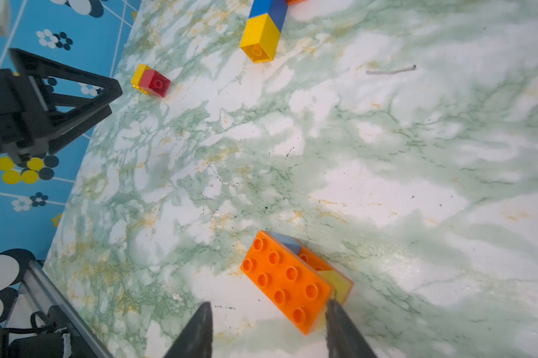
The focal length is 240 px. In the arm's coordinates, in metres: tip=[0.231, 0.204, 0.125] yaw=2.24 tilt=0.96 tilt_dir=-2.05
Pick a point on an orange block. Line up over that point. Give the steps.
Orange block: at (289, 284)
Spot straight below the gripper: (325, 305)
Gap right in the picture ≈ -0.023 m
Gap up in the picture ≈ 0.011 m
Picture right, in the arm's axes = (cos(yaw), sin(yaw)) = (cos(2.24), sin(2.24)) = (-0.620, 0.784)
Picture up, in the arm's axes = (-sin(yaw), cos(yaw)) = (-0.784, -0.620)
Move = gap right × picture right + gap up × picture up = -0.023 × (-0.620, 0.784) + 0.011 × (-0.784, -0.620) = (0.006, -0.025) m
Target = tip + move = (0.231, 0.204) + (0.006, -0.025) = (0.237, 0.179) m
Distance to move = √(0.006² + (-0.025)²) = 0.026 m
Lined up already (within 0.02 m)? 0.026 ≥ 0.02, so no
